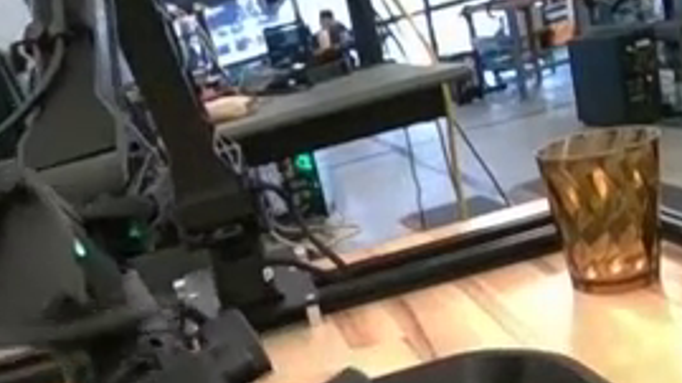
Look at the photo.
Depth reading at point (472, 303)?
Estimated at 70.7 centimeters.
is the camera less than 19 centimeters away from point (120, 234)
No
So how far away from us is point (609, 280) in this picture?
I'd estimate 67.6 centimeters.
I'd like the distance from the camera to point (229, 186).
Close to 70.4 centimeters.
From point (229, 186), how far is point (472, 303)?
They're about 22.7 centimeters apart.
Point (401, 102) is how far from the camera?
It's 121.2 centimeters away.
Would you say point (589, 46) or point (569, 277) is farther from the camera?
Point (589, 46), I'd say.
